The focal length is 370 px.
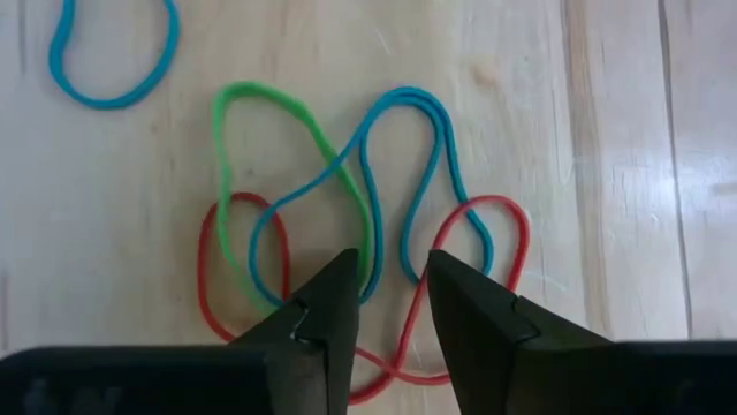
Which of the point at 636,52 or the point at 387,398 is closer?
the point at 387,398

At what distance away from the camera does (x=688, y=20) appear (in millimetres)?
145

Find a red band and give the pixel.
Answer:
(495, 231)

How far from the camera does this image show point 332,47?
11.6cm

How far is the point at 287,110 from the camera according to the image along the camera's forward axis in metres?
0.113

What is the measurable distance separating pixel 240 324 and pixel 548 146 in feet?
0.380

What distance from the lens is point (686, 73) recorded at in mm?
144

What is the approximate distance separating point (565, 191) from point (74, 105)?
0.505 feet

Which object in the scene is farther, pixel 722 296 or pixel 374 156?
pixel 722 296

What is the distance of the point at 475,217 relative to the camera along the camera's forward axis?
4.81 inches

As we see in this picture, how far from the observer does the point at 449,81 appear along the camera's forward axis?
12.4 cm

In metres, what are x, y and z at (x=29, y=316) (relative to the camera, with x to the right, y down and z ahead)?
(-0.088, 0.029, 0.097)

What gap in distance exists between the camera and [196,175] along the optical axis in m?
0.107

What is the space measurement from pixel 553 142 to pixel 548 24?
0.139 feet

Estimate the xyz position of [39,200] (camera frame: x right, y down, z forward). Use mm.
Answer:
(-87, -1, 98)

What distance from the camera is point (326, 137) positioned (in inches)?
4.51

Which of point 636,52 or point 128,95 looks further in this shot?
point 636,52

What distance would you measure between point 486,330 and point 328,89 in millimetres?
82

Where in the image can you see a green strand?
[367, 264]
